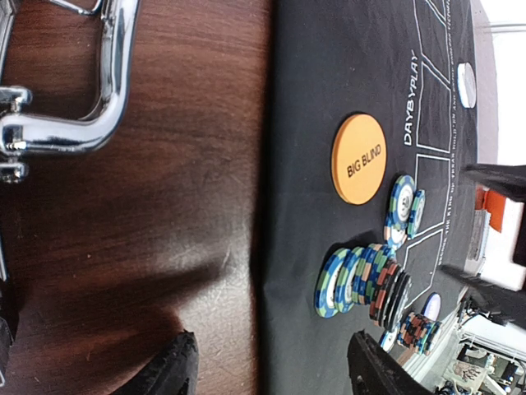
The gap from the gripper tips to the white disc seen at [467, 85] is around 36 centimetres.
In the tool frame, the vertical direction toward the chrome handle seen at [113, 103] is up.
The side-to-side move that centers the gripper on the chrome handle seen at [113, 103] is 4 centimetres left.
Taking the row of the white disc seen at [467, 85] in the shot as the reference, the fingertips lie below it.
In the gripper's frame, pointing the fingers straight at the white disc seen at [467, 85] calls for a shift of 24 centimetres right and 11 centimetres up.
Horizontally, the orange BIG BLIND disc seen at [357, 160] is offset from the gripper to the right.
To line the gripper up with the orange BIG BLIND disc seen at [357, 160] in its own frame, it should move 4 centimetres right and 5 centimetres up.
